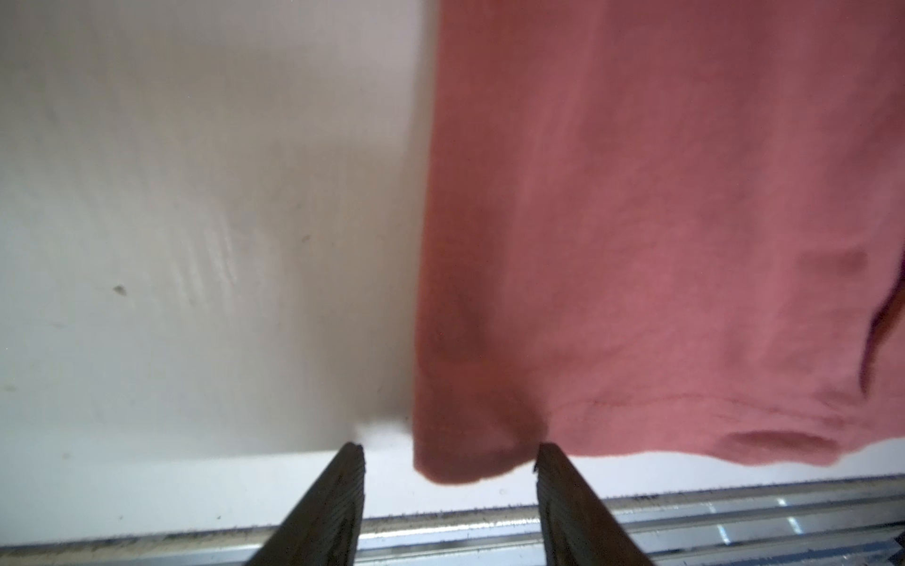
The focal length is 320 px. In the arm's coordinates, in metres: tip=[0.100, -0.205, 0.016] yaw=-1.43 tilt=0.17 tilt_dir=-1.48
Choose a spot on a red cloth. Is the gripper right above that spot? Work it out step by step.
Red cloth: pixel (664, 219)
Spot straight below the gripper: (444, 439)
Error right in the picture ≈ 0.050 m
Error up in the picture ≈ 0.068 m
Picture right, in the arm's axes = (cos(yaw), sin(yaw)) = (cos(-1.43), sin(-1.43)) = (0.140, -0.990)
Picture up, in the arm's axes = (-sin(yaw), cos(yaw)) = (0.990, 0.140)
Move = error right × picture right + error up × picture up = 0.050 × (0.140, -0.990) + 0.068 × (0.990, 0.140) = (0.074, -0.040) m
Goal = tip + move = (0.100, -0.205) + (0.074, -0.040) = (0.174, -0.245) m
Length of the move = √(0.074² + (-0.040)²) = 0.084 m
Lined up (within 0.02 m)? 0.084 ≥ 0.02, so no
